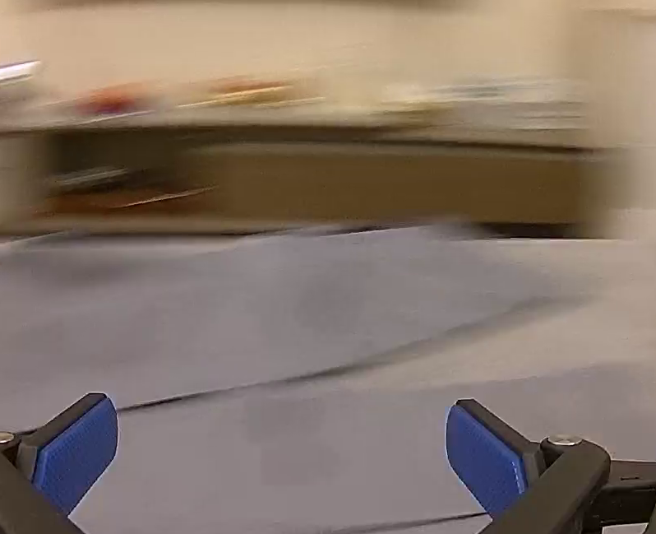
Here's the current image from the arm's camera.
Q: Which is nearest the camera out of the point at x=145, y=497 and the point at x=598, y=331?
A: The point at x=145, y=497.
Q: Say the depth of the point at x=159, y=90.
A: 5.7 ft.
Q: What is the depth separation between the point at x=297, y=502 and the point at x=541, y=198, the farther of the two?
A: 4.7 ft.
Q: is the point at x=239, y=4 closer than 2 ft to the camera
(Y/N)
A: N.
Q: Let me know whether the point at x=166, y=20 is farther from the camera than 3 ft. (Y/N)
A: Y.
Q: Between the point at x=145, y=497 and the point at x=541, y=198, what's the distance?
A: 5.3 ft.
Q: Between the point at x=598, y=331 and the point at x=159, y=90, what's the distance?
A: 5.3 ft.
